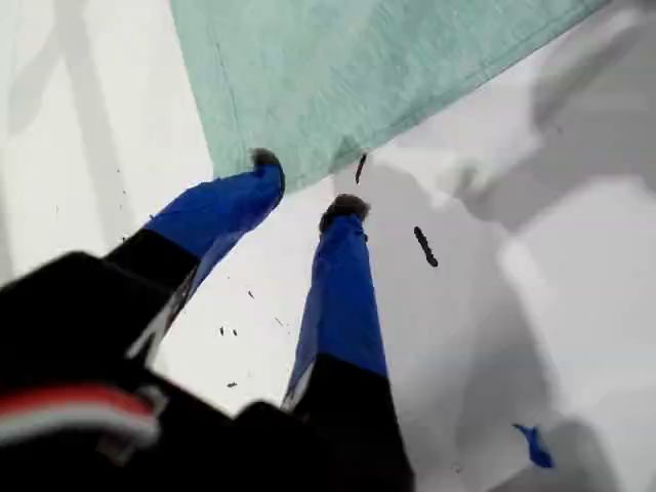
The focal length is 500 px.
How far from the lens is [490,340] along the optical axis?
5.70 inches

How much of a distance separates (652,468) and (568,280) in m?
0.051

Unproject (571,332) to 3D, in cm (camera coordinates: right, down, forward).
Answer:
(6.4, 2.2, 13.2)

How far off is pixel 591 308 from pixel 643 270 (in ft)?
0.050

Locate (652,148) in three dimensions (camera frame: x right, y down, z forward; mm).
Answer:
(75, -22, 116)

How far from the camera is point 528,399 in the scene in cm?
14.1

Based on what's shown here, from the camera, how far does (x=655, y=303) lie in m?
0.120

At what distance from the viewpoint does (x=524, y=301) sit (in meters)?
0.138

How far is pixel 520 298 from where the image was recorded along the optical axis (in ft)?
0.453

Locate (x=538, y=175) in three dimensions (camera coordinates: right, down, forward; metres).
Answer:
(0.055, -0.018, 0.131)

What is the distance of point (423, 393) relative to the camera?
15.9cm

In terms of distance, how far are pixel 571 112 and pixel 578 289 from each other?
45 mm

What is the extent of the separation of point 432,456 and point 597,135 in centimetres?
10.6

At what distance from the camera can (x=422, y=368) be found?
158 mm

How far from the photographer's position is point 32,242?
337mm

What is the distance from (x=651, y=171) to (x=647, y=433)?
0.212ft

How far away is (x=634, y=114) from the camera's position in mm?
117
